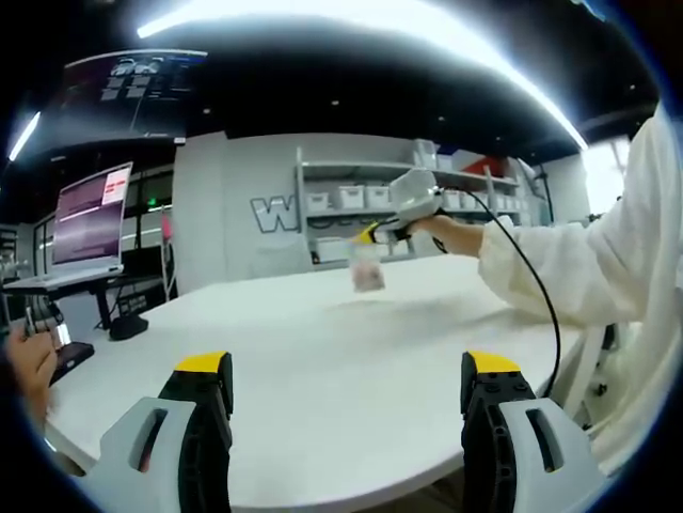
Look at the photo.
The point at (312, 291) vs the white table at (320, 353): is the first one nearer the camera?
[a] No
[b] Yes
a
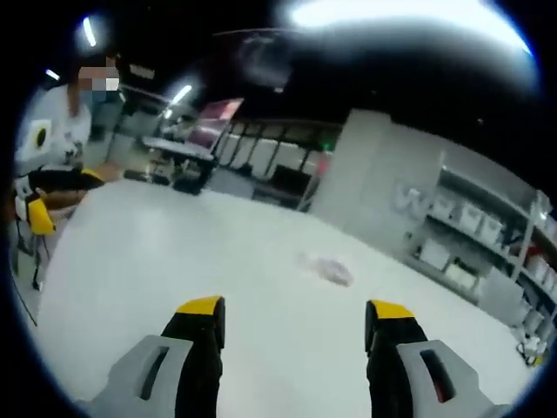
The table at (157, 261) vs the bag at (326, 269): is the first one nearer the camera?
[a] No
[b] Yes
b
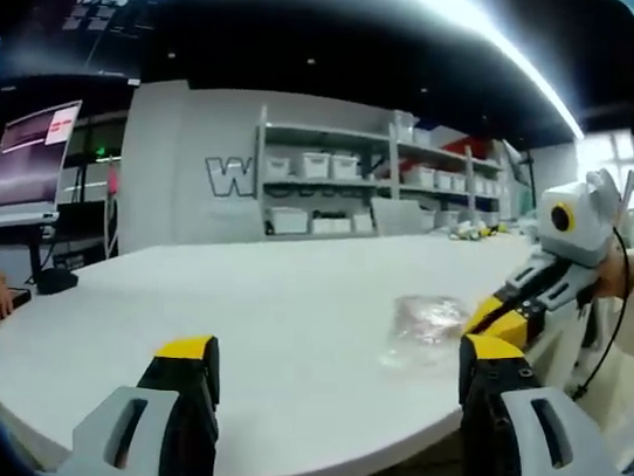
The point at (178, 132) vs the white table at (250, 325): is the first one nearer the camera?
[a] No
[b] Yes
a
